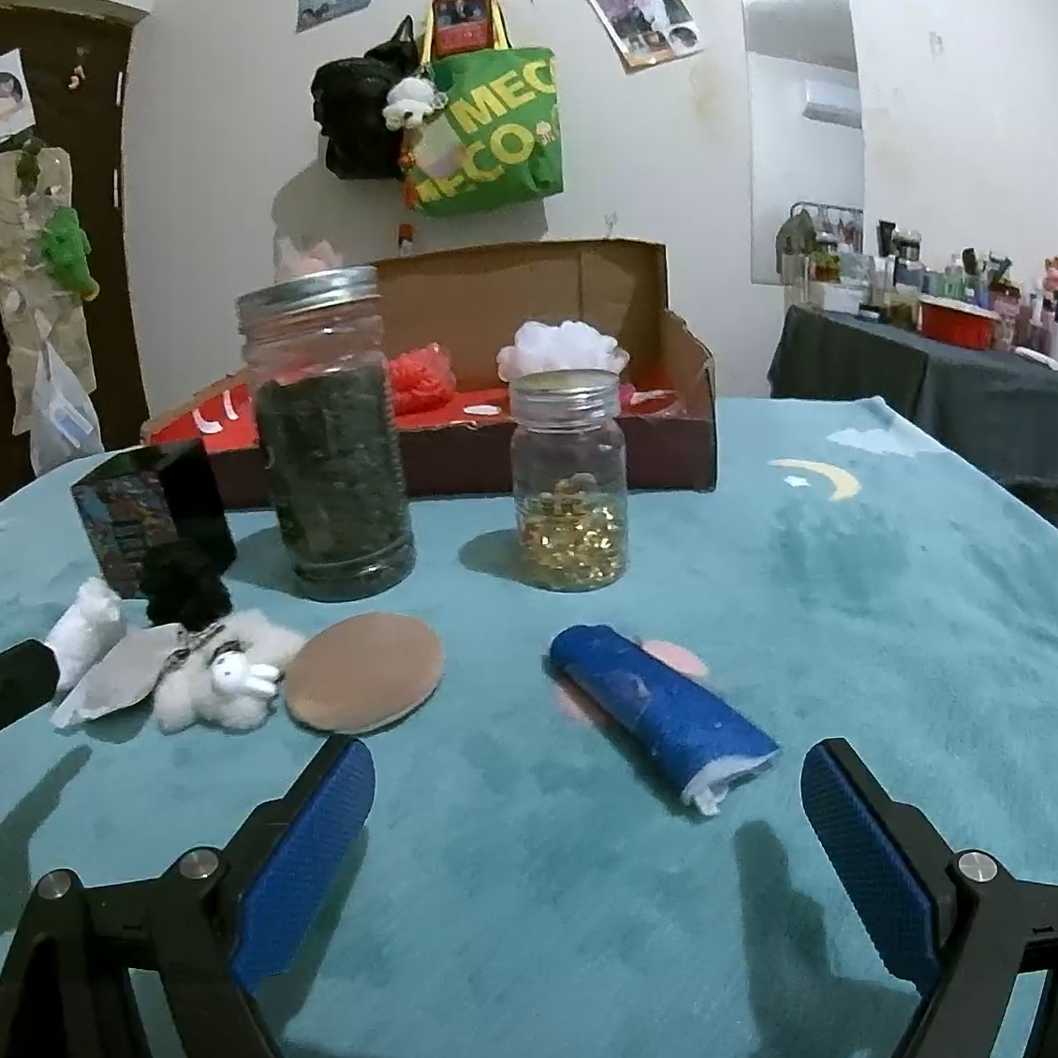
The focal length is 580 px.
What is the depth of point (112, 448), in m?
1.214
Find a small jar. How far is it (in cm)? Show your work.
Location: (565, 445)
Opposite edges: (513, 485), (626, 477)
Size in pixels = √((626 - 513)² + (485 - 477)²) = 113 px
Actual size ≈ 4.2 cm
Depth = focal length × actual size / size in pixels = 580 × 4.2 / 113 = 21.6 cm
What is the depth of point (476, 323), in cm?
49.0
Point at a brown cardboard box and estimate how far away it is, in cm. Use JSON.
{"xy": [466, 301], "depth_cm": 48.0}
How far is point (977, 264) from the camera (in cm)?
100.2
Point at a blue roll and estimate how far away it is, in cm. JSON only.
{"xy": [700, 745], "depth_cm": 13.0}
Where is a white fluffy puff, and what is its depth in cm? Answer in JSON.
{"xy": [185, 698], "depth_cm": 15.3}
